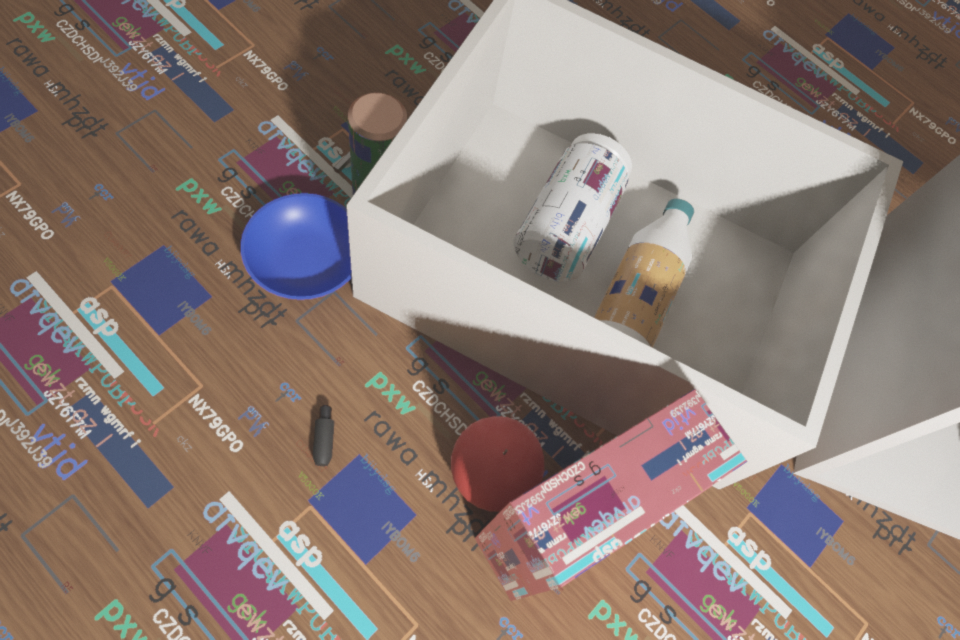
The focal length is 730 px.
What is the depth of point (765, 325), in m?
0.77
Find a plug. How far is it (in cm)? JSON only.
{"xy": [323, 437], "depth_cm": 65.4}
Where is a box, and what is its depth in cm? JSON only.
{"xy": [608, 498], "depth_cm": 48.5}
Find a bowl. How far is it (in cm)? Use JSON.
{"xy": [298, 246], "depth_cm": 74.0}
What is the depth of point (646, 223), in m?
0.81
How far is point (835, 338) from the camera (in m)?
0.58
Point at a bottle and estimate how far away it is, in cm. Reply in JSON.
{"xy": [649, 275], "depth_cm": 70.6}
